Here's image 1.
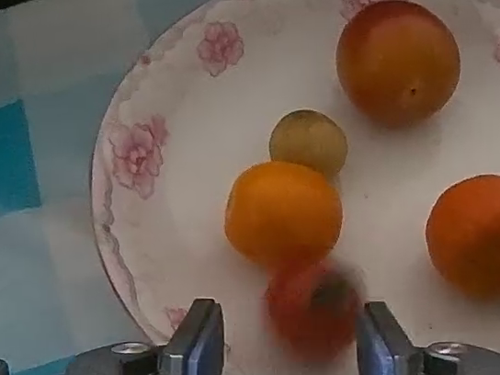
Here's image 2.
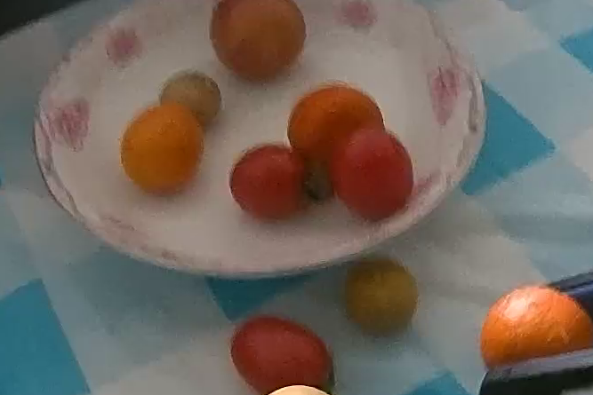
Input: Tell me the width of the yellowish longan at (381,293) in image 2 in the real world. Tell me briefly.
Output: Just about 2.5 centimeters.
